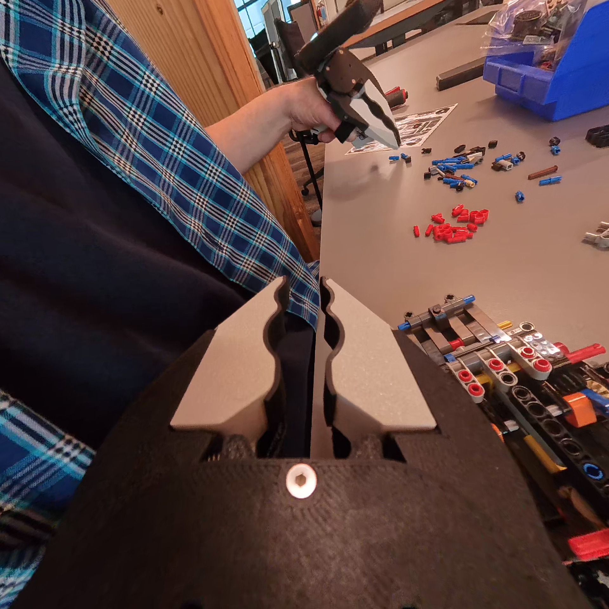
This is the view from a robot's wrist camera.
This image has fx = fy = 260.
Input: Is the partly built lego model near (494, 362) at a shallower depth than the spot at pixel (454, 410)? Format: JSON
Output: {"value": false}
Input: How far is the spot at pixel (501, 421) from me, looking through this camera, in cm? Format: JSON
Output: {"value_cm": 12.4}
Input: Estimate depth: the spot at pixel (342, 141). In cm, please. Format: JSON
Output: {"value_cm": 41.3}
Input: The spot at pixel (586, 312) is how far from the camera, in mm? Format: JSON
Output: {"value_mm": 165}
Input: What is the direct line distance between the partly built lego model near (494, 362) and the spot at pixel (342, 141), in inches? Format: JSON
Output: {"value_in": 16.0}
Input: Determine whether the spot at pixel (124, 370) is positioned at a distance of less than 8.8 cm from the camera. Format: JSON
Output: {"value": false}
